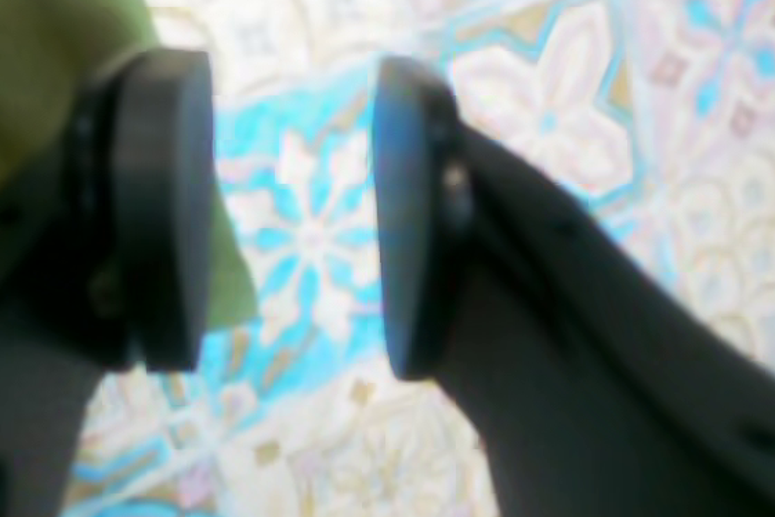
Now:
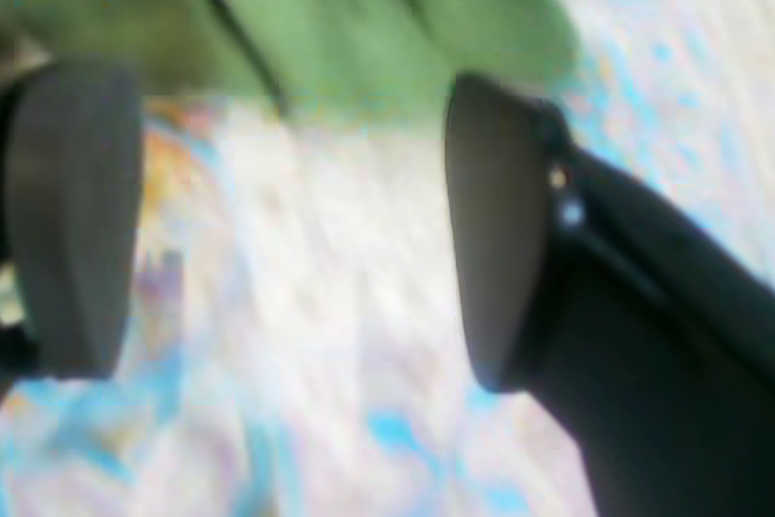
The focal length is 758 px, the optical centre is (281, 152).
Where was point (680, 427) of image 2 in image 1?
on the gripper
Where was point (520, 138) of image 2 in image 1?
on the gripper
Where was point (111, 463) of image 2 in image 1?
out of view
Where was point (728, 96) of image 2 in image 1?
out of view
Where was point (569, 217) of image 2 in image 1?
on the gripper
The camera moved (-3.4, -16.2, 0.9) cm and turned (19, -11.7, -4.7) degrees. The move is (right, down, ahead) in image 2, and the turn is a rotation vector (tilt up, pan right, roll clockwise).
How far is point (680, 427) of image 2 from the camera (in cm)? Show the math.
Match in image 1: it moves with the camera, so can't triangulate
Estimated depth ~ 6.7 cm
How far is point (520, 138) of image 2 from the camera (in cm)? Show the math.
Match in image 1: it moves with the camera, so can't triangulate
Estimated depth ~ 8.9 cm
